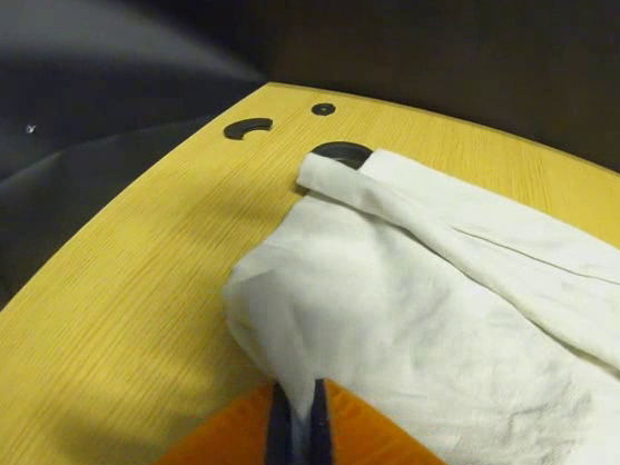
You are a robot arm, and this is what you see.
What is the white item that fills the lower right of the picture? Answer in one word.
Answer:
Cloth
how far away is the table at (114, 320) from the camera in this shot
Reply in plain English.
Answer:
16.7 cm from the camera.
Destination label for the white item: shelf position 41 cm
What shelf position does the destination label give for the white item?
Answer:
The label gives a shelf position of 41 cm.
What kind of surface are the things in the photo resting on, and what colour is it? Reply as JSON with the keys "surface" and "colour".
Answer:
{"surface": "wooden tabletop", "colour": "yellow"}
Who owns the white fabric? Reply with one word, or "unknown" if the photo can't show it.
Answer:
Unknown
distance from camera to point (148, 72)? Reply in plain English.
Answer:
Its depth is about 32.5 cm.
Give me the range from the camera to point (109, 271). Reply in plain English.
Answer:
19.1 cm, roughly.
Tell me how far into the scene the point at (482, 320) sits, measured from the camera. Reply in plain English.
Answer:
Its depth is about 15.3 cm.
